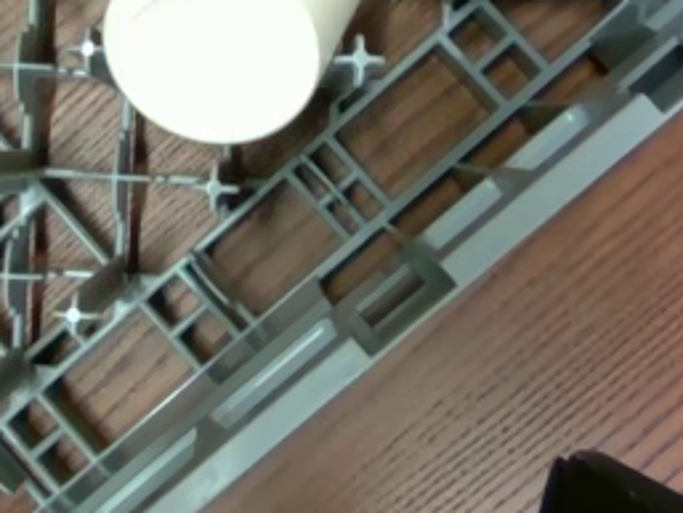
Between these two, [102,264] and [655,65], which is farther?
[102,264]

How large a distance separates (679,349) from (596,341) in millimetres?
29

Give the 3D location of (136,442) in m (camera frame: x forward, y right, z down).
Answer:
(0.307, -0.073, 0.067)

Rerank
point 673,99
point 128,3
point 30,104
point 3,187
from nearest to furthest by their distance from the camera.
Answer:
point 128,3 < point 673,99 < point 3,187 < point 30,104

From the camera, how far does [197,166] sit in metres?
0.322

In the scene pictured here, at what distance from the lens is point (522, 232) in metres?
0.237

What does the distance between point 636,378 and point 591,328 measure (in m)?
0.024

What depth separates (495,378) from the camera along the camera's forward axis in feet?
1.144

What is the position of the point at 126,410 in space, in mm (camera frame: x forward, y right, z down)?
(327, -83, 59)

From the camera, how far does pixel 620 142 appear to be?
0.237 meters

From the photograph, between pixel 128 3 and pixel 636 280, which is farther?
pixel 636 280

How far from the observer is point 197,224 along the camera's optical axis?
323mm

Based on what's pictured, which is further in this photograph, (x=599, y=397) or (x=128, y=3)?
(x=599, y=397)

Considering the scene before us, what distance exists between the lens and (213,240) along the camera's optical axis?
1.029 ft

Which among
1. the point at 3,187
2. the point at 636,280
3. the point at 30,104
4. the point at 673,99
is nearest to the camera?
the point at 673,99

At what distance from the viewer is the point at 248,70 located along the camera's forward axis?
216mm

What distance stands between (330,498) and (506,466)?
6.6 cm

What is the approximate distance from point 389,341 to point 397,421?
0.116 metres

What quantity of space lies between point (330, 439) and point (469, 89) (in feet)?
0.463

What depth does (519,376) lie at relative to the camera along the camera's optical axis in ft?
1.147

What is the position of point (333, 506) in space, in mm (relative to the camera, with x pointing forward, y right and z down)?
(348, -5, 95)

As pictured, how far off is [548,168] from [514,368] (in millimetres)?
128

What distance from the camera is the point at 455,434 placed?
13.76 inches
